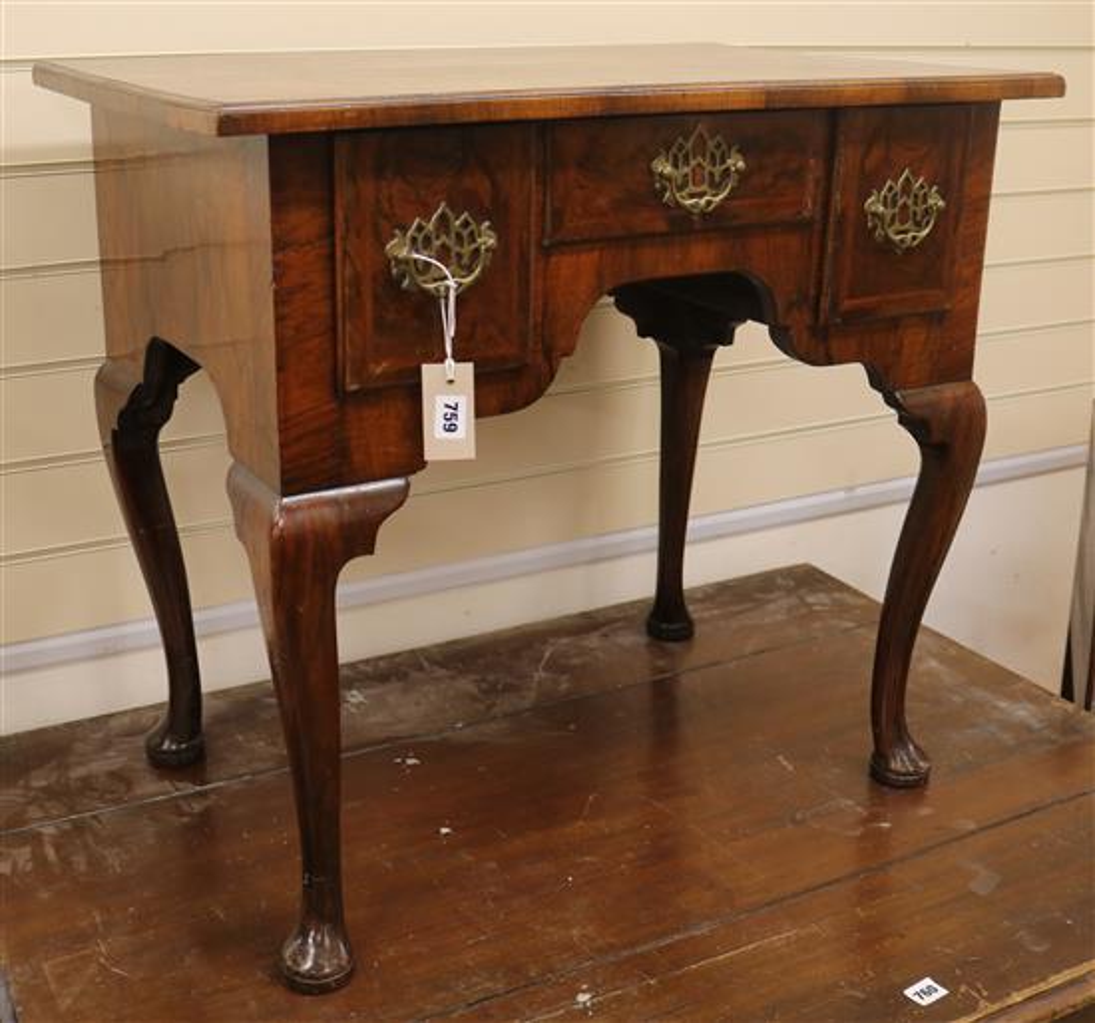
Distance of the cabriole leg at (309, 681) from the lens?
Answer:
195.4 cm
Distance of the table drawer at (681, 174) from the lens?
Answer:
201.0 cm
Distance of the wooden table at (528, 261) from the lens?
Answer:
195.8 cm
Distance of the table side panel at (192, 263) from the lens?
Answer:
201.2 cm
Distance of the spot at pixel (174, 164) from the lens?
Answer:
201.6 cm
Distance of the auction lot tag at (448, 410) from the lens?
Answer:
194.1 cm
